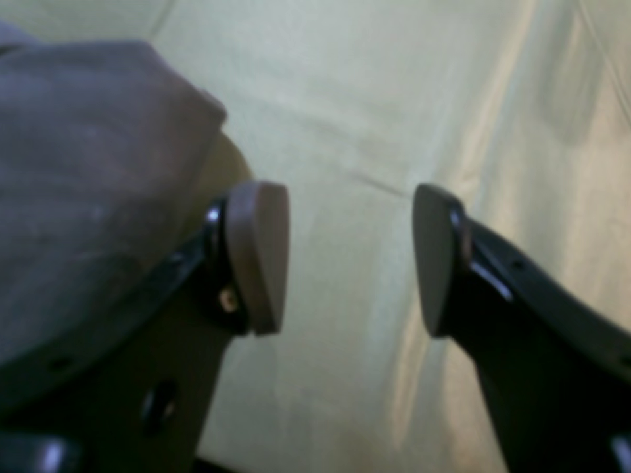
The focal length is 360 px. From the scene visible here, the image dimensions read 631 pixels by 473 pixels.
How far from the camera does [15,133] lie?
171 millimetres

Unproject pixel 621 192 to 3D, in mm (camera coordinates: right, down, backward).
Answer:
(196, -28, -212)

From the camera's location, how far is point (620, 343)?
5.2 centimetres

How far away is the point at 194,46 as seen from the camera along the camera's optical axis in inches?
9.87

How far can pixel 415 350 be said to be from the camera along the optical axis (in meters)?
0.200

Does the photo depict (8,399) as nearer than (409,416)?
Yes

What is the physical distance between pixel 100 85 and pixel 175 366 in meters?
0.147

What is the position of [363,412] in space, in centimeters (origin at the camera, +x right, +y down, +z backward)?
(2.7, 9.6, -19.5)

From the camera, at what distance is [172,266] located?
0.085 meters

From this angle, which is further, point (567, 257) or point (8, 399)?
point (567, 257)

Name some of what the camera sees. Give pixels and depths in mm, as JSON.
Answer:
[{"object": "t-shirt", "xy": [46, 165], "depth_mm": 169}]

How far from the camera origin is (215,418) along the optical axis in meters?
0.199

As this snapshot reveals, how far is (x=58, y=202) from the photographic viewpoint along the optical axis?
16.8 cm

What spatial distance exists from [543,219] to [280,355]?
17.8cm

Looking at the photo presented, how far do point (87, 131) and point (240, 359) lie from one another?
13.4 cm

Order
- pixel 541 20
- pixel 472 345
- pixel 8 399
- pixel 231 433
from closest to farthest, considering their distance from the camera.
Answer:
pixel 8 399, pixel 472 345, pixel 231 433, pixel 541 20

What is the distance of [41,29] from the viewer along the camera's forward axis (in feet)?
0.862

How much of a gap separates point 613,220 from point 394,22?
0.196 m
